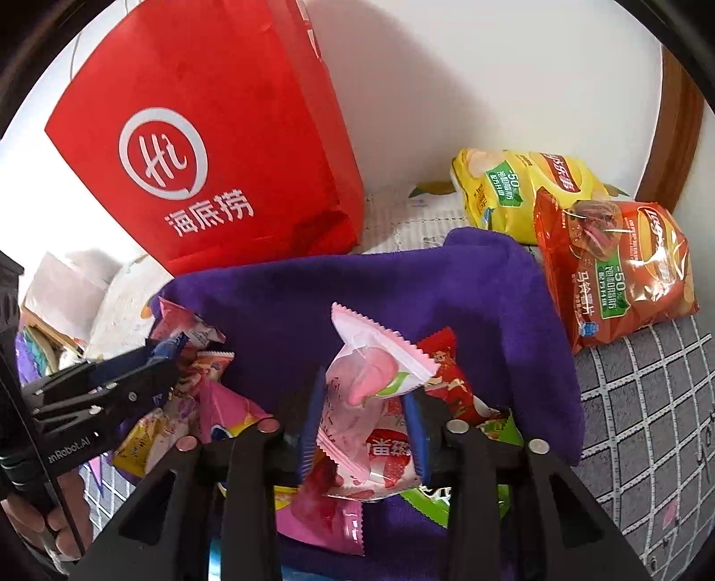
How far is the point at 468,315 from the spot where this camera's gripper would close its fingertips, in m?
0.09

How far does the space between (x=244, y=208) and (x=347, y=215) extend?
0.265 feet

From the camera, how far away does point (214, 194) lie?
17.1 centimetres

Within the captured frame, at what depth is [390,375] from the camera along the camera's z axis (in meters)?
0.10

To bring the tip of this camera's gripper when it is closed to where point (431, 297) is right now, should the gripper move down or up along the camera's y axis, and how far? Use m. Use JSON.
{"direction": "up", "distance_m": 0.041}

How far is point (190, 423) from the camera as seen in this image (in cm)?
14.2

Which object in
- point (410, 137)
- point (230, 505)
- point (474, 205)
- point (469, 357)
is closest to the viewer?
point (230, 505)

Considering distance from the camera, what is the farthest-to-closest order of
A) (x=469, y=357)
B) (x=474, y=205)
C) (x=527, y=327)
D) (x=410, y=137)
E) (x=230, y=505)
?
(x=410, y=137)
(x=474, y=205)
(x=469, y=357)
(x=527, y=327)
(x=230, y=505)

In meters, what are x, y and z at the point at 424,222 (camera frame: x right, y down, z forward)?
(0.060, -0.080, 0.257)

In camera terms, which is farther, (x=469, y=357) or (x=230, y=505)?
(x=469, y=357)

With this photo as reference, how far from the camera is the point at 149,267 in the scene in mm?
344

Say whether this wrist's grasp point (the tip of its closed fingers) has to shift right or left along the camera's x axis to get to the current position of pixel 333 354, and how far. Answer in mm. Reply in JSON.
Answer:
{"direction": "left", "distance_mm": 23}

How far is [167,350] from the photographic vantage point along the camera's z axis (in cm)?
14.8

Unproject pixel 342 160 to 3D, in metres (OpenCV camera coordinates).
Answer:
(-0.016, -0.117, 0.202)

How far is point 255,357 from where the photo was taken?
20.7 centimetres

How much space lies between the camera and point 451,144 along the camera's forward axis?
0.26 m

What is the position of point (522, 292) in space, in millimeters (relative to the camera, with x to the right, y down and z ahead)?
(100, -7, 153)

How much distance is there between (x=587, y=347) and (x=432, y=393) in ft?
0.39

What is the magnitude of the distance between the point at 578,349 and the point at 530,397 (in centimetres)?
5.7

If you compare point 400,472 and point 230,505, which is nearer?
point 230,505

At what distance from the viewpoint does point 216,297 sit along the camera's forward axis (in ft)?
0.76

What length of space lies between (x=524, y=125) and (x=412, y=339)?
0.899ft

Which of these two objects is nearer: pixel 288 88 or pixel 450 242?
pixel 288 88

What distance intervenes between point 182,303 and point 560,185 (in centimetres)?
37.1

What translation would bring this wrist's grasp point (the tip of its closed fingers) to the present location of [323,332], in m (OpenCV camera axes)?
(-0.031, -0.015, 0.074)

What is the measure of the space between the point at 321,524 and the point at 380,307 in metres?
0.15

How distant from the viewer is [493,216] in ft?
0.62
